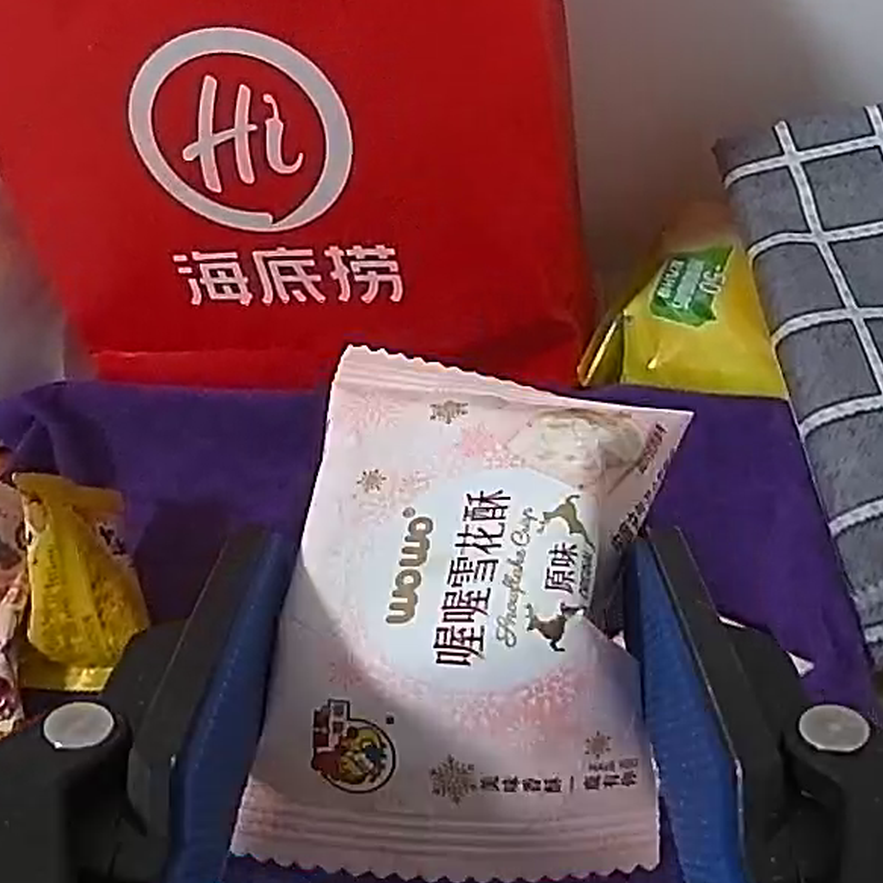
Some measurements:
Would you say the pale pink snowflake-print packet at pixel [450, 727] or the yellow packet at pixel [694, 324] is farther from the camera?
The yellow packet.
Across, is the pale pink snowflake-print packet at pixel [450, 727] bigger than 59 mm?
No.
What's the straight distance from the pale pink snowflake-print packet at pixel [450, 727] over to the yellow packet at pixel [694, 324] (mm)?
Around 289 mm.
